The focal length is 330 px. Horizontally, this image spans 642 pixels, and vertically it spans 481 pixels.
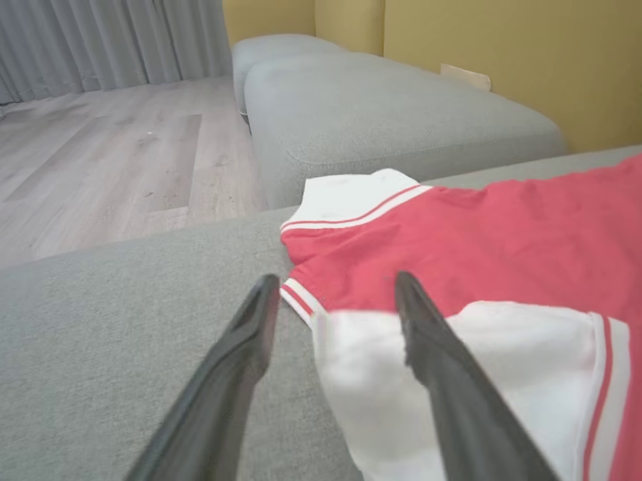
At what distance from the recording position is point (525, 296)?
7.36 inches

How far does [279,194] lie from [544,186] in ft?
1.31

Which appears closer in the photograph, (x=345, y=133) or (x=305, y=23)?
(x=345, y=133)

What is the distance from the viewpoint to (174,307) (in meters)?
0.22

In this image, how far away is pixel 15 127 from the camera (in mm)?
2215

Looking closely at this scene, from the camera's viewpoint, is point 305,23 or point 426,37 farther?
point 305,23

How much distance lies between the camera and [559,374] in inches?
5.25

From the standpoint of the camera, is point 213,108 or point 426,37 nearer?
point 426,37

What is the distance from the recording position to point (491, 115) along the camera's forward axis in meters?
0.59

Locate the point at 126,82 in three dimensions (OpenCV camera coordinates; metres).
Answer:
(-1.810, -1.471, 3.101)

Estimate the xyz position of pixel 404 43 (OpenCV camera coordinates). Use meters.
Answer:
(0.313, -0.744, 1.230)

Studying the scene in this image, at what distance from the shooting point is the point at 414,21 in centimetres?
112.9

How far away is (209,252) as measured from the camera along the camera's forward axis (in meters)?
0.27

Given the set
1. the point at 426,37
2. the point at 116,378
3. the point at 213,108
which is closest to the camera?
the point at 116,378

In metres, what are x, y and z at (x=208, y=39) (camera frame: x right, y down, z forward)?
(-1.041, -1.860, 3.086)

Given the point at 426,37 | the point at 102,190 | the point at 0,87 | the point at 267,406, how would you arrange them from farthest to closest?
the point at 0,87 > the point at 102,190 > the point at 426,37 > the point at 267,406

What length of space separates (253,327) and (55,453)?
148 millimetres

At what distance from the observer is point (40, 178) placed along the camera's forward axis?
1.43 m

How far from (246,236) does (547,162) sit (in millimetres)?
370

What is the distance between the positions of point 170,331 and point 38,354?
8.2 centimetres

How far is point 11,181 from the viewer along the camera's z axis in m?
1.44

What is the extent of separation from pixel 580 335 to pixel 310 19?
275.3cm

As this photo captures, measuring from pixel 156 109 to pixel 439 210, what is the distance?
252.5 cm
